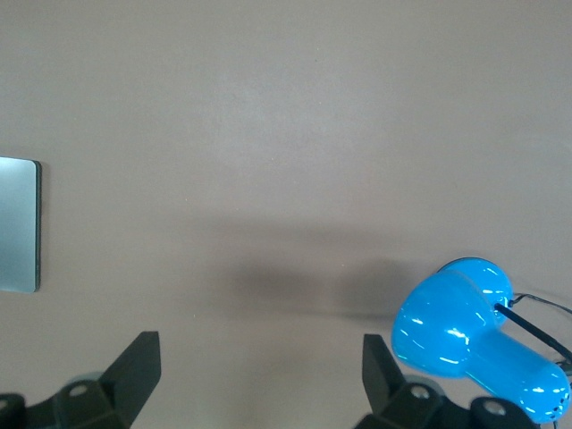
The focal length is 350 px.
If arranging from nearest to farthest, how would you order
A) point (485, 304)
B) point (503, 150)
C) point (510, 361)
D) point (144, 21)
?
point (510, 361) → point (485, 304) → point (144, 21) → point (503, 150)

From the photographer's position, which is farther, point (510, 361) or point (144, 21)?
point (144, 21)

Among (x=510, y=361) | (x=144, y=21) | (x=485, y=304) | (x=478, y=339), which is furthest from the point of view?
(x=144, y=21)

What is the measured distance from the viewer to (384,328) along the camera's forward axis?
575 millimetres

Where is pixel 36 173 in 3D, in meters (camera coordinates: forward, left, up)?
(0.523, 0.385, 0.064)

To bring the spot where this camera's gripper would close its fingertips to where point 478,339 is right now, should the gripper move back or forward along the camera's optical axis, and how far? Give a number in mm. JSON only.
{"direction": "forward", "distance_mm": 155}

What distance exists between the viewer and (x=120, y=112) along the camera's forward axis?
519 millimetres

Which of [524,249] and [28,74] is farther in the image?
[524,249]

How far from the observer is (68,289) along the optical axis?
1.833 feet

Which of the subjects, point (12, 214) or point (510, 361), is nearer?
point (510, 361)

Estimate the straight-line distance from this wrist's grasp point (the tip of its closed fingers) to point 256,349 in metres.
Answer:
0.448

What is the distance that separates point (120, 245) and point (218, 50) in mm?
337

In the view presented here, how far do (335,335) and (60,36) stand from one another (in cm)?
62.5

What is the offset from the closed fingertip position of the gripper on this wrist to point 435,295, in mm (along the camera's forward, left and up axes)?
(187, -161, -21)

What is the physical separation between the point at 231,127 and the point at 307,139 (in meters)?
0.118

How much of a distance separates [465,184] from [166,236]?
1.568ft

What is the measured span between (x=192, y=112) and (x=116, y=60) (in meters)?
0.133

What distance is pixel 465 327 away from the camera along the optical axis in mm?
326

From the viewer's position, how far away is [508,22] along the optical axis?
506mm

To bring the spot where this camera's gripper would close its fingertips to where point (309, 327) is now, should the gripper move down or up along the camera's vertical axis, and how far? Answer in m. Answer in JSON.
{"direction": "down", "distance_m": 0.125}

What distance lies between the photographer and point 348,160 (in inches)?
20.99

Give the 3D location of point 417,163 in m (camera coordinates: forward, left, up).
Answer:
(0.535, -0.201, 0.082)

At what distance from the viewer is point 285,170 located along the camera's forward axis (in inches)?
21.04

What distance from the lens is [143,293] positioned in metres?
0.561

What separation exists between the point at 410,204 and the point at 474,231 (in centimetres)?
11.4

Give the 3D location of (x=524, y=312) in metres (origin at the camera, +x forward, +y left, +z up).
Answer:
(0.573, -0.394, -0.161)

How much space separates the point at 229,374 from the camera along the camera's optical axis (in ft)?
1.916
